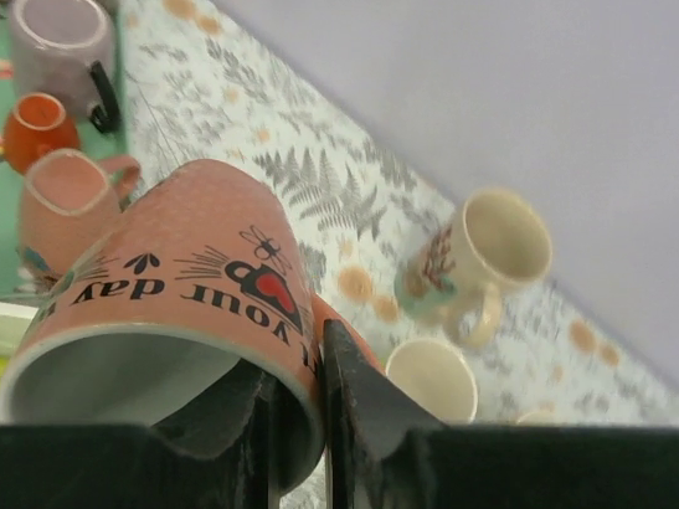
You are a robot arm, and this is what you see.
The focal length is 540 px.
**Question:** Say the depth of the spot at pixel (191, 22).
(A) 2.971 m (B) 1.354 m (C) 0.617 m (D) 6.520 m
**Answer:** C

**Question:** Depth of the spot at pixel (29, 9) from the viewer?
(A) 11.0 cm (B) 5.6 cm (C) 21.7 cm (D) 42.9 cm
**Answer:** D

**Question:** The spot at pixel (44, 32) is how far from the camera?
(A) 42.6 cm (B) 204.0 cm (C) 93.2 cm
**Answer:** A

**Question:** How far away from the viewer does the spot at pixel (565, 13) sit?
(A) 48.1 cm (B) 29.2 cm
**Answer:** A

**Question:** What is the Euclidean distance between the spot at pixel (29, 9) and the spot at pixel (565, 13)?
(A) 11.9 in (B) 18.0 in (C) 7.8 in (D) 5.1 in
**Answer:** B

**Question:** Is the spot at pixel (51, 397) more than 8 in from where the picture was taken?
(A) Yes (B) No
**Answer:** B

